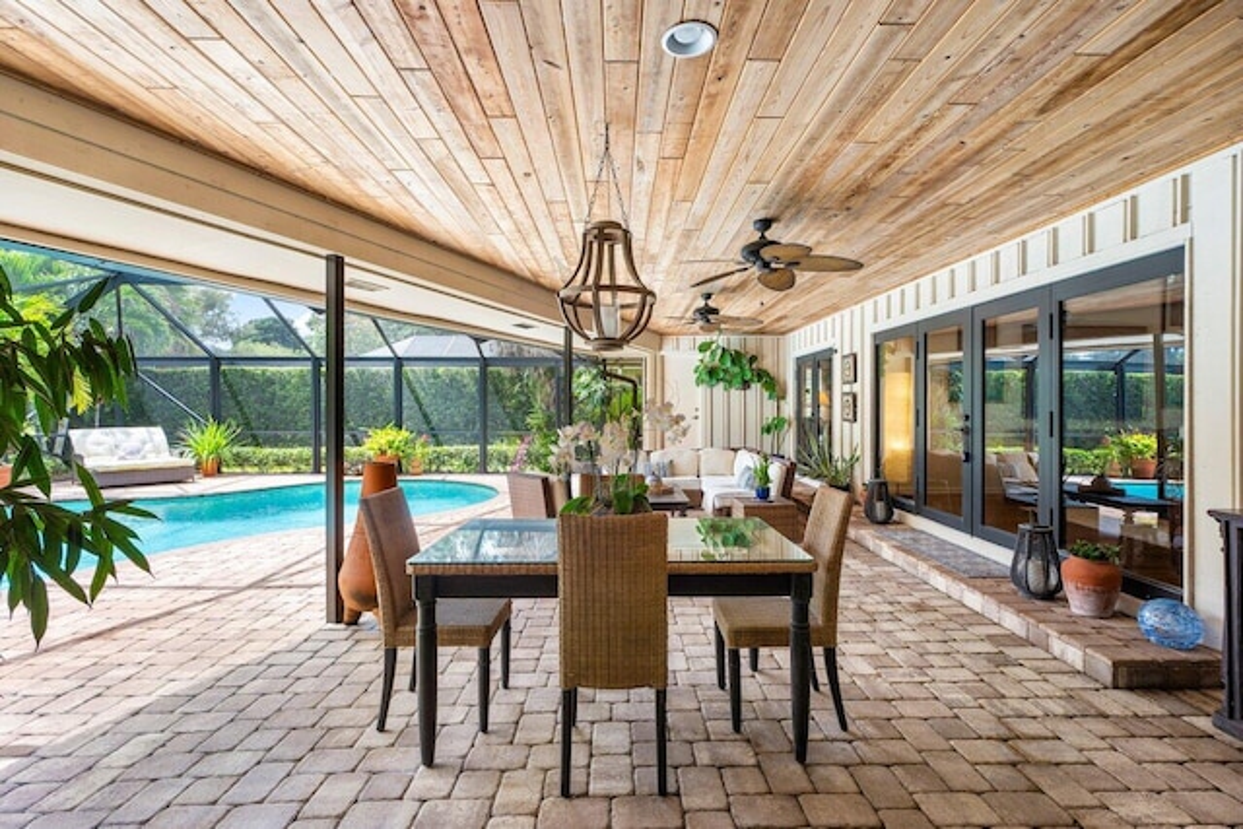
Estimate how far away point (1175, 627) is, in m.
3.168
